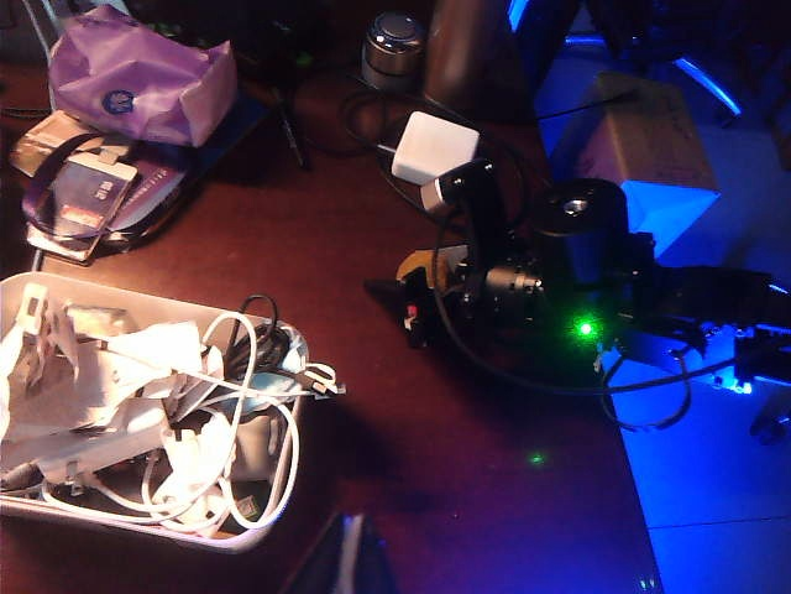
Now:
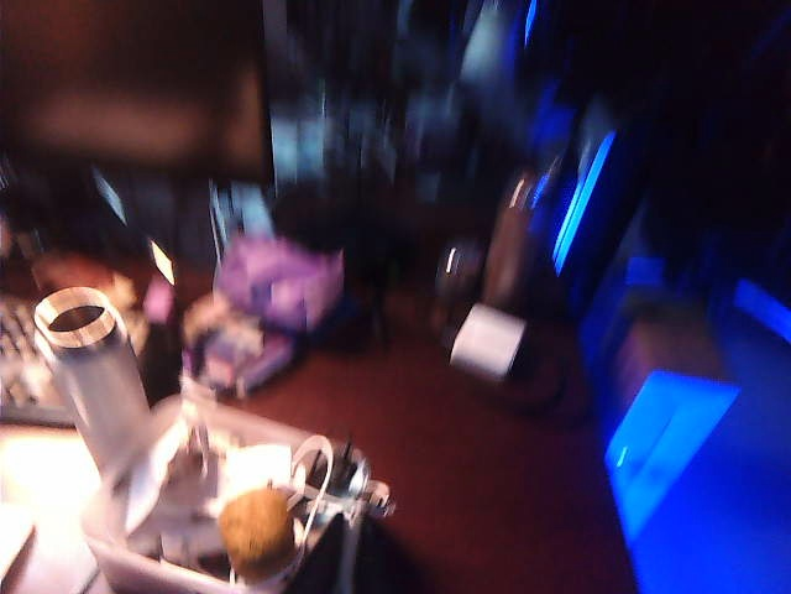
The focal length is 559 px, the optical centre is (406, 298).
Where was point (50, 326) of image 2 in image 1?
out of view
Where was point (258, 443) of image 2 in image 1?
[152, 325]
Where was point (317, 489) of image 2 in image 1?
[239, 374]
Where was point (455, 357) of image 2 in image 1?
[397, 172]
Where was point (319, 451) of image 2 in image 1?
[236, 326]
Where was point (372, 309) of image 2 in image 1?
[281, 116]
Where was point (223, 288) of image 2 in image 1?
[60, 98]
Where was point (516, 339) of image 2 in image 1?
[468, 147]
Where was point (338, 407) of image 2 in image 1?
[253, 253]
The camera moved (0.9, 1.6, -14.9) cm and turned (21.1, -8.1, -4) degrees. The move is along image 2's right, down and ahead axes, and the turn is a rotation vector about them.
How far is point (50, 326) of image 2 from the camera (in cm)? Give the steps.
Match in image 1: out of view, so can't triangulate
Depth by eye: about 46.3 cm
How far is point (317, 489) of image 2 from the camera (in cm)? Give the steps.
Match in image 1: (239, 374)
Lens distortion: small
Corrected for the turn = (239, 374) rotated by (-21.1, 8.1, 4) degrees = (295, 588)
Disparity in y = 588 - 489 = 99 px
Pixels from centre = 588 - 298 = 290 px
Depth = (focal length * move down - pixels from centre * move ahead) / disparity = (559 * 1.6 - 290 * (-14.9)) / 99 = (894.4 - (-4321)) / 99 = 5215.4 / 99 = 52.7 cm
